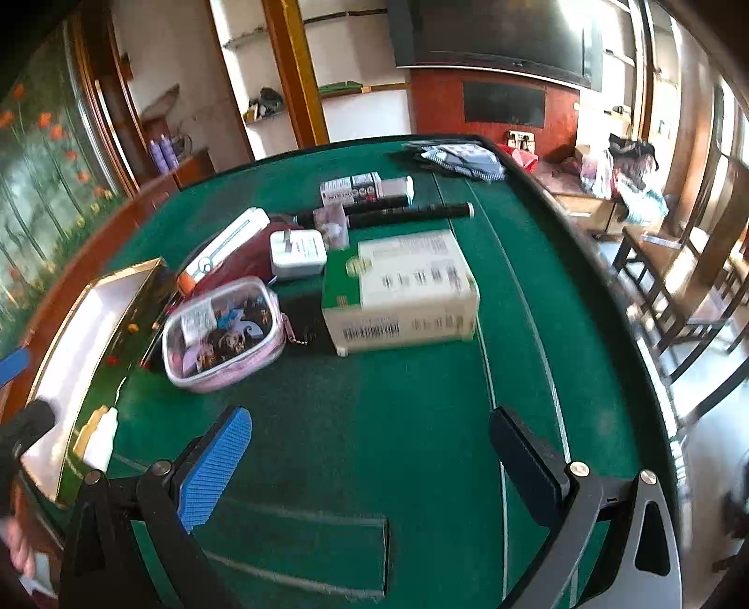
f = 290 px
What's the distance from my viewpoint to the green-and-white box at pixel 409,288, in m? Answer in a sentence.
In camera coordinates, the green-and-white box at pixel 409,288 has a depth of 0.181 metres.
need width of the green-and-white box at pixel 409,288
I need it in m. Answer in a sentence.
The green-and-white box at pixel 409,288 is roughly 0.100 metres across.
